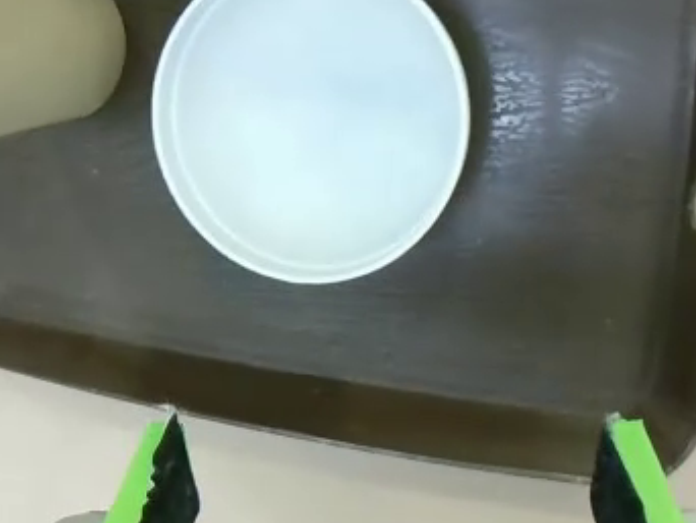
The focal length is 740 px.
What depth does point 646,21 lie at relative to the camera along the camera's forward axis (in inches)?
9.87

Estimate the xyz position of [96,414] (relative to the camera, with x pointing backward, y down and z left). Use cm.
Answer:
(-38.2, 8.4, 13.7)

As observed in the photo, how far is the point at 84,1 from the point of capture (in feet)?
0.941

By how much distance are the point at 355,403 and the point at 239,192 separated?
106 millimetres

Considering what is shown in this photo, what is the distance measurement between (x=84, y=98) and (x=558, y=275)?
21.4 cm

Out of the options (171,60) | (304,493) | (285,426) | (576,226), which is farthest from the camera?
(304,493)

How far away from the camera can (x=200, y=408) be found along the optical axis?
326 mm

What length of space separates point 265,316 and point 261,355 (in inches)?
0.77

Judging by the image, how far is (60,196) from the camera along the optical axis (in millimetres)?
347

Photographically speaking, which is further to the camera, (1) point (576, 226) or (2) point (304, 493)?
(2) point (304, 493)

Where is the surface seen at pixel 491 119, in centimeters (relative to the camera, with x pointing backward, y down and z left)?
(-27.7, -5.5, -5.5)

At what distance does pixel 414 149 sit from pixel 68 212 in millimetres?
180

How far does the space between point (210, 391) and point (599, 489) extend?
0.232 m

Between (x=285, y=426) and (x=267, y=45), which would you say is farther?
(x=285, y=426)

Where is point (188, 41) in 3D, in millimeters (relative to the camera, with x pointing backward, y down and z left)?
(-253, -78, 58)

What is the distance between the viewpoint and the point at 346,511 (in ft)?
1.144

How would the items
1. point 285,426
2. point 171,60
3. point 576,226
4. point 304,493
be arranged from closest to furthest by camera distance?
point 171,60
point 576,226
point 285,426
point 304,493

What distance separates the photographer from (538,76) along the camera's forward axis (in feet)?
0.878

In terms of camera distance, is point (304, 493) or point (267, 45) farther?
point (304, 493)

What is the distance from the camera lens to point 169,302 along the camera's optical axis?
343 millimetres

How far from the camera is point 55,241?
0.355m

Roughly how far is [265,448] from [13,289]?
6.36 inches

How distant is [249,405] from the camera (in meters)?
0.323
